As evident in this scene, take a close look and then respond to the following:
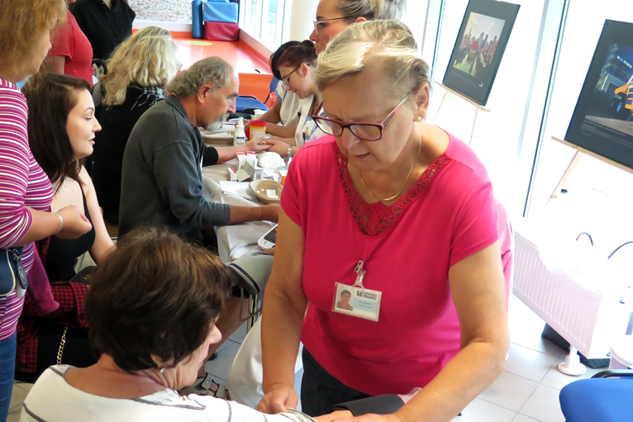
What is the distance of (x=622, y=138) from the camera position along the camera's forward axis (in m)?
2.95

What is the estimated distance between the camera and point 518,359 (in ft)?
11.3

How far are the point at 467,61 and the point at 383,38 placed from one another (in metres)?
3.35

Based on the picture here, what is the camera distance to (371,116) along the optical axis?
1219 millimetres

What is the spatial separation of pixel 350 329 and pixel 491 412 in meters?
1.87

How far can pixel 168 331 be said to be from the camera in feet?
3.50

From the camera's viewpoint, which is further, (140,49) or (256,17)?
(256,17)

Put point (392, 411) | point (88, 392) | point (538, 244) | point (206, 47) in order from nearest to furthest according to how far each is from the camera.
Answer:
point (88, 392)
point (392, 411)
point (538, 244)
point (206, 47)

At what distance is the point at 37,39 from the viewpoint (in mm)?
1579

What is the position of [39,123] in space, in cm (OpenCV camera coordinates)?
(-96, -30, 217)

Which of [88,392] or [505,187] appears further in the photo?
[505,187]

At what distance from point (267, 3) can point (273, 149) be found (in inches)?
336

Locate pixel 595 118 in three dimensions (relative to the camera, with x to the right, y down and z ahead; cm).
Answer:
(133, -44, 313)

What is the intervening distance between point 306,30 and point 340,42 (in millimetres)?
5906

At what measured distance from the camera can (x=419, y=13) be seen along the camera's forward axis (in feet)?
20.1

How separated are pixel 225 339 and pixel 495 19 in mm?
2596

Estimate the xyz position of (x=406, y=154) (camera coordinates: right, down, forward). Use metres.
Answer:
(0.18, -0.12, 1.33)

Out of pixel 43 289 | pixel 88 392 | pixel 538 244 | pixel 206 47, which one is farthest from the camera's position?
pixel 206 47

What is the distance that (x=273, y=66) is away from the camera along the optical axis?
3823mm

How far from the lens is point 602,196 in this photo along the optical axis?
12.2 feet

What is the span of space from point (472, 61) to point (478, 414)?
7.82ft

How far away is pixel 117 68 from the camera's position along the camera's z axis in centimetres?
376

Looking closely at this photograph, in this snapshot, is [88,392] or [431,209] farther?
[431,209]
